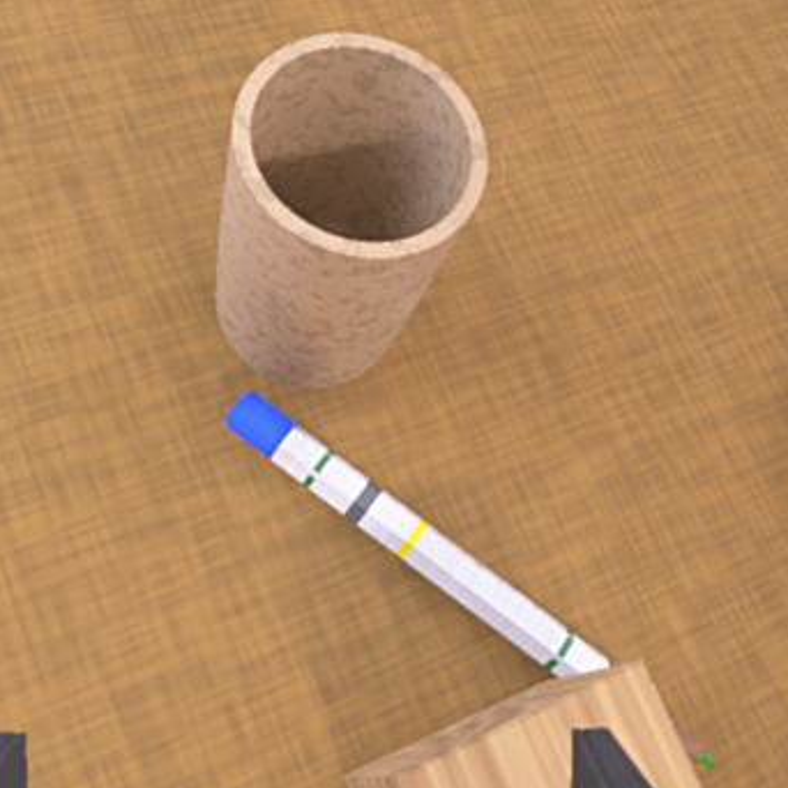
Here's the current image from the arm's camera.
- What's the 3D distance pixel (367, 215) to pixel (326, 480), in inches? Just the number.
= 2.5
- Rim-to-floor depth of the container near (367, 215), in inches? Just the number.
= 2.5
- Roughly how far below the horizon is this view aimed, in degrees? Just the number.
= 66
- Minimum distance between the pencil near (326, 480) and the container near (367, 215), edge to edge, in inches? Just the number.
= 0.3
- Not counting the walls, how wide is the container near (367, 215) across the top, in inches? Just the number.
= 1.6
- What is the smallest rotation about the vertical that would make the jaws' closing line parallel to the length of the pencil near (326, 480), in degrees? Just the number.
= 35
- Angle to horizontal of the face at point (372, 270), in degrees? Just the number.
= 90
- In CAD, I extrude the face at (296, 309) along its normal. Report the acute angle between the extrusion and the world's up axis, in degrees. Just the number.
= 89
